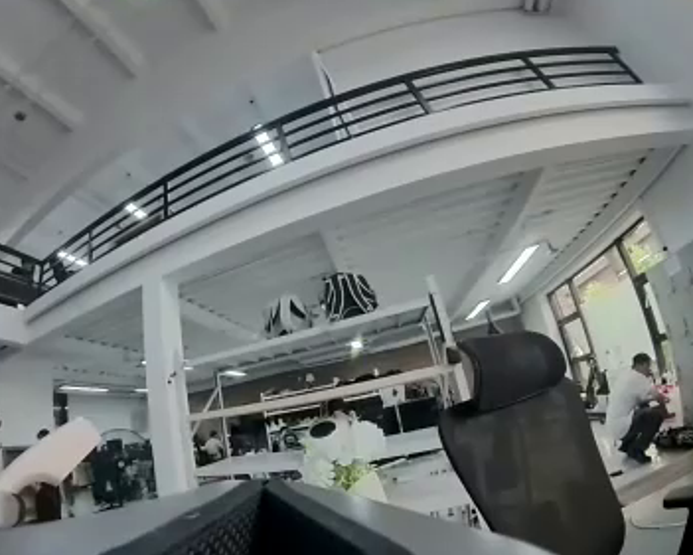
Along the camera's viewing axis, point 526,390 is 65 cm out.
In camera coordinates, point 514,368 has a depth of 64 cm.
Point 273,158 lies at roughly 278 cm from the camera.
